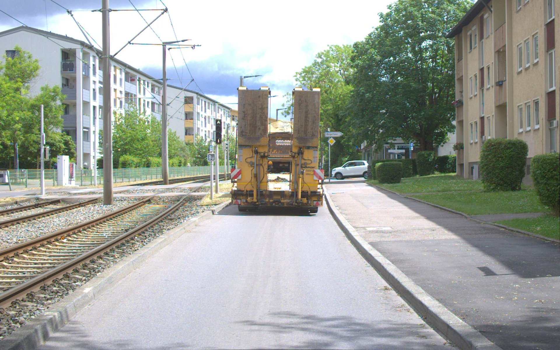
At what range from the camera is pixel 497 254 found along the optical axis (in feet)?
46.9

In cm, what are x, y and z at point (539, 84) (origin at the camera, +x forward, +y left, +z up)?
(4309, -1125, 373)

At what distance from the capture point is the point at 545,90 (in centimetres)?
4178

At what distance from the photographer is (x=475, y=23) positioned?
59.6m

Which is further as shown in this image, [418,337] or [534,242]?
[534,242]

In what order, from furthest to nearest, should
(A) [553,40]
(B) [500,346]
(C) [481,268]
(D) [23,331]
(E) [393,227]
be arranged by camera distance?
(A) [553,40] → (E) [393,227] → (C) [481,268] → (D) [23,331] → (B) [500,346]

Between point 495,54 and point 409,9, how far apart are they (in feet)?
55.8

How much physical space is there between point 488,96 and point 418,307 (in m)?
48.6

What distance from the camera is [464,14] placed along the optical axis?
6819 centimetres

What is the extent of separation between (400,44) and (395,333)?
6284 centimetres

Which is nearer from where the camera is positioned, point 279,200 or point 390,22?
point 279,200

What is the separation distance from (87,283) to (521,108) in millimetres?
37844

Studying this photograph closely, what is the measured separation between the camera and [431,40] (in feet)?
221

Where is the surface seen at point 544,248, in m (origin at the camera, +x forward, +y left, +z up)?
(14.91, -3.98, -1.14)

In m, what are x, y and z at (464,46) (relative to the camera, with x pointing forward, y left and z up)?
(65.64, -12.24, 8.16)

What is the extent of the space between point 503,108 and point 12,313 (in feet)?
141

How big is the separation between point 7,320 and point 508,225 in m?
12.1

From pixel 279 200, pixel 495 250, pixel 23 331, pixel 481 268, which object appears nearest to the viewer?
pixel 23 331

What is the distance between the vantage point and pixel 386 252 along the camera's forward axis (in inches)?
597

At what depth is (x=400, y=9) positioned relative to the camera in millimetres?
71038

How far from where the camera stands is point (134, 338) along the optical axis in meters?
8.41

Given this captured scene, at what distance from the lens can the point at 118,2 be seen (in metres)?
36.7

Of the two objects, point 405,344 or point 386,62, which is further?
point 386,62
